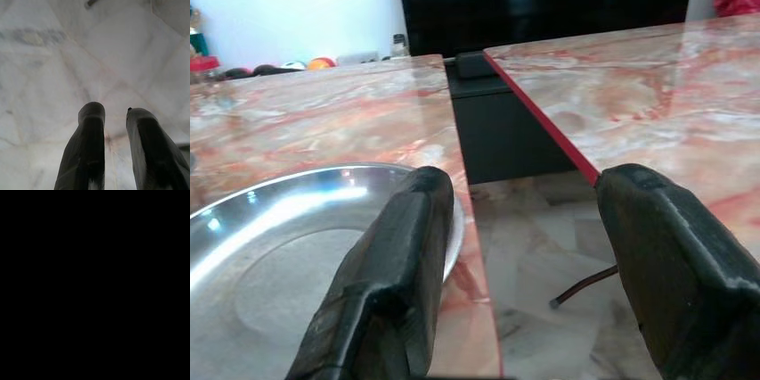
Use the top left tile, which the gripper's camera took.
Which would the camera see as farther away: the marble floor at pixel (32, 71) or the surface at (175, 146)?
marble floor at pixel (32, 71)
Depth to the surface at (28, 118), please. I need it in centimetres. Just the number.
69.5
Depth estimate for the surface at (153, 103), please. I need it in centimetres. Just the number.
60.7
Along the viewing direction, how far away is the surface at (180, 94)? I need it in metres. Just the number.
0.593
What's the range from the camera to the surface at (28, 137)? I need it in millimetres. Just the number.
691
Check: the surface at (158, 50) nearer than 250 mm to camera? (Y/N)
N.
